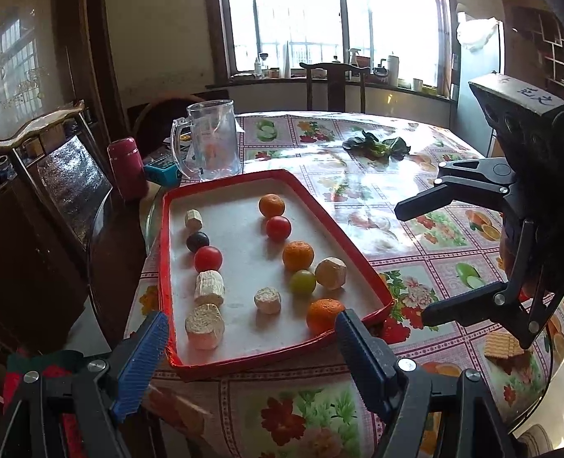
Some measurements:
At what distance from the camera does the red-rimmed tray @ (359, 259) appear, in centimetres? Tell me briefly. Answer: The red-rimmed tray @ (359, 259) lies at roughly 26.4 cm from the camera.
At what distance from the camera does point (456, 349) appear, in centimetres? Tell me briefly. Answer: Point (456, 349) lies at roughly 19.3 cm from the camera.
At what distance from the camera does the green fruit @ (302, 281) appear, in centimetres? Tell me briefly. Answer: The green fruit @ (302, 281) lies at roughly 24.3 cm from the camera.
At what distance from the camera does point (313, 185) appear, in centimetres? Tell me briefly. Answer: Point (313, 185) lies at roughly 44.2 cm from the camera.
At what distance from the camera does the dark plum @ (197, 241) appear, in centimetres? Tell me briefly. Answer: The dark plum @ (197, 241) lies at roughly 29.3 cm from the camera.
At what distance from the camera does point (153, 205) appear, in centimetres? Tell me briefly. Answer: Point (153, 205) lies at roughly 40.8 cm from the camera.
